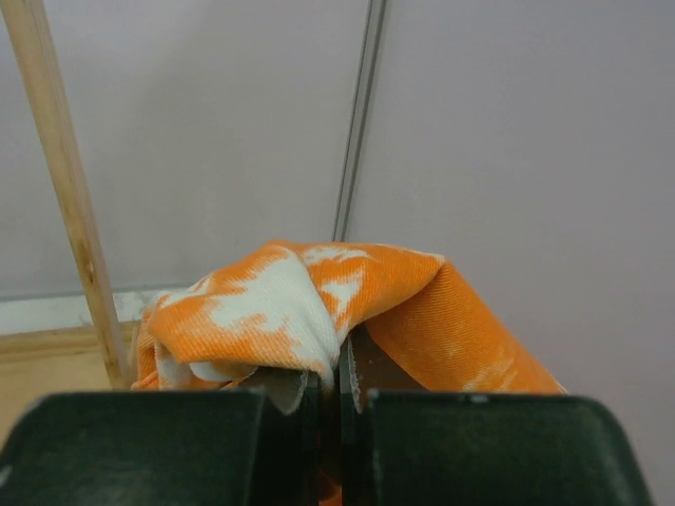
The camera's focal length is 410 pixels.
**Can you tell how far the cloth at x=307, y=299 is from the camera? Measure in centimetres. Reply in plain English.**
Estimated at 9.5cm.

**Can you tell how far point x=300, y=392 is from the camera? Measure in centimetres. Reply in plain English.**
Estimated at 7.1cm.

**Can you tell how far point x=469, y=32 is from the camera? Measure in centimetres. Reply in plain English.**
Estimated at 46.7cm.

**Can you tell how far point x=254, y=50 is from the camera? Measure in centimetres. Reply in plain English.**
Estimated at 65.7cm.

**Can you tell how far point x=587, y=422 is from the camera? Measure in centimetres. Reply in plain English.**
Estimated at 3.2cm.

